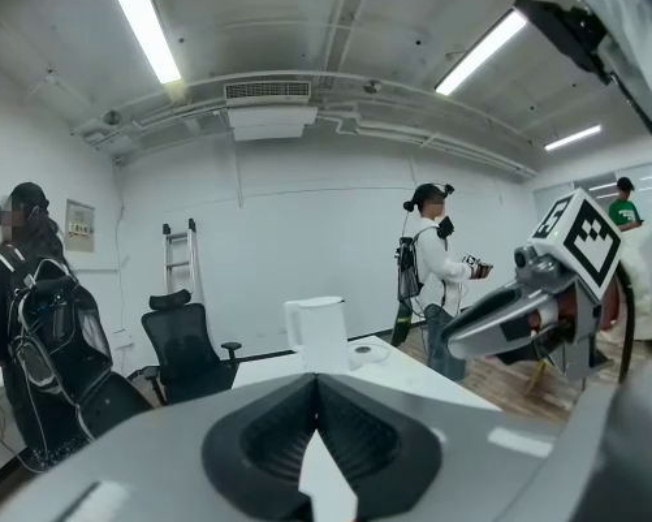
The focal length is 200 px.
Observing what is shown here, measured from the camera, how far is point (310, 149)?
2463 mm

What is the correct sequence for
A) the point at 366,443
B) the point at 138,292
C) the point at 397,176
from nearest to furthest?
the point at 366,443 → the point at 138,292 → the point at 397,176

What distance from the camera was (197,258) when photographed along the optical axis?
6.721 ft

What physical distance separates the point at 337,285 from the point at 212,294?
5.005 feet

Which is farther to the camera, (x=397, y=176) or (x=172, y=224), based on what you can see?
(x=397, y=176)

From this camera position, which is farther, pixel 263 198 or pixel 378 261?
pixel 378 261

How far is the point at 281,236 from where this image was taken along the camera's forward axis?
2.323 m

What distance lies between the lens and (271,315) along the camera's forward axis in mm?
2235

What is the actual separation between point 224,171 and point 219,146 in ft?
1.232

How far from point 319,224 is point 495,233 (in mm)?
3458

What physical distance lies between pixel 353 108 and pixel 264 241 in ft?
6.292

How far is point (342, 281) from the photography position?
2.463 metres

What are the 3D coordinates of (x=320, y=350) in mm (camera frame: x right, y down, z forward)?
(-14, 257, 527)

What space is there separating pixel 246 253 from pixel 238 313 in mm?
721

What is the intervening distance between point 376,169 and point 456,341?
9.642ft

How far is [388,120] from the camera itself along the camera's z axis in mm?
2428

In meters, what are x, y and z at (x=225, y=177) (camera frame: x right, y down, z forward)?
(-1.219, -1.054, 2.193)

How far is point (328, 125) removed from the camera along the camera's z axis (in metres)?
2.506

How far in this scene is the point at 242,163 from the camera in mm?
2252

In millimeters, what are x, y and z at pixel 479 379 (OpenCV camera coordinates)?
(1287, 940, 1225)

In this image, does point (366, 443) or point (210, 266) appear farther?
point (210, 266)

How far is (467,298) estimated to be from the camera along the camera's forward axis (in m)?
2.914

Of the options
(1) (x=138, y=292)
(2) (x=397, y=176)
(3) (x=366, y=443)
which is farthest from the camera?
(2) (x=397, y=176)
